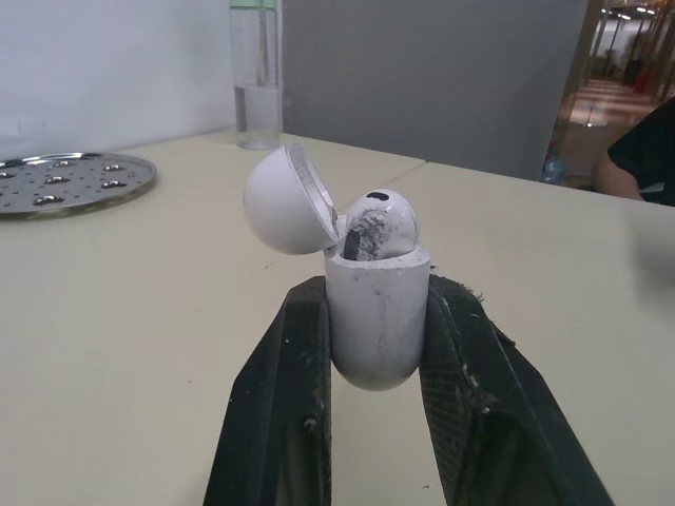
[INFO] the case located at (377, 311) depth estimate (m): 0.076
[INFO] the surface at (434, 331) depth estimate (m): 0.077
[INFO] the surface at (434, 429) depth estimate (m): 0.075
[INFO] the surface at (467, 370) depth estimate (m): 0.064
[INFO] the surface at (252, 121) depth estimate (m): 0.660
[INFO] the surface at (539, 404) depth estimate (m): 0.061
